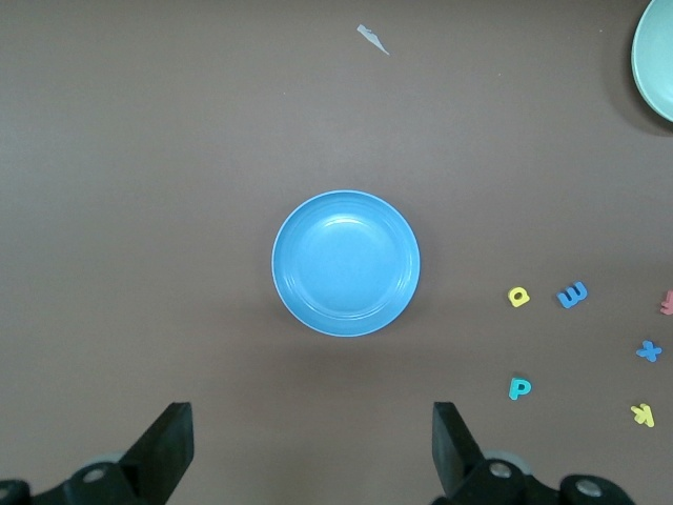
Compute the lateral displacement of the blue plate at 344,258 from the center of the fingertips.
1.6 cm right

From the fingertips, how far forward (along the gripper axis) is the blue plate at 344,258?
40.2 cm

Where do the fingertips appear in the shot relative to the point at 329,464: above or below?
above

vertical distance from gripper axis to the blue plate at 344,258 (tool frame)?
2.6 cm up

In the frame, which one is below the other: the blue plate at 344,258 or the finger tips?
the finger tips

